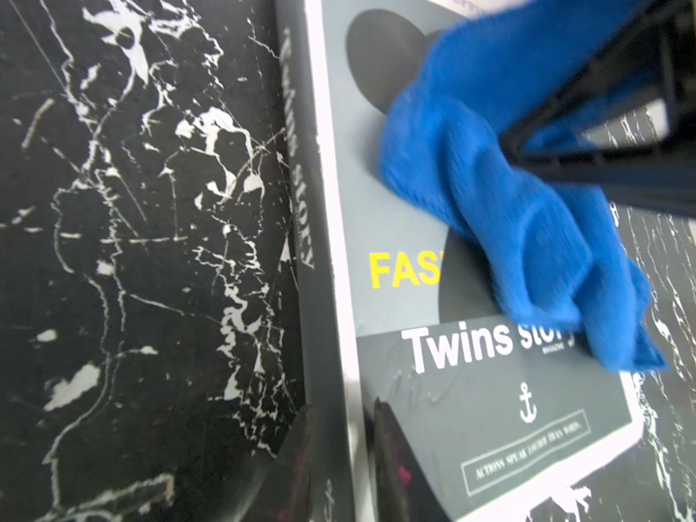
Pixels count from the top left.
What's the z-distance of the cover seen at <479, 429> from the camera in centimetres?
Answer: Around 12.2 cm
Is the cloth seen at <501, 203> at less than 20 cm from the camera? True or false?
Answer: True
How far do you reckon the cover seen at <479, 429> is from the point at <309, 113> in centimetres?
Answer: Around 13.8 cm
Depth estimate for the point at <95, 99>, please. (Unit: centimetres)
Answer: Around 10.5 cm
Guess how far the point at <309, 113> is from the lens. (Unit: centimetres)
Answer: Around 11.2 cm
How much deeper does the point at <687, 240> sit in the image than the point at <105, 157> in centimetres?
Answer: Around 26.8 cm
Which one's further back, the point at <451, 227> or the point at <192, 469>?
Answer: The point at <451, 227>
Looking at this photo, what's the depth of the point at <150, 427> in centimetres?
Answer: Around 9.6 cm
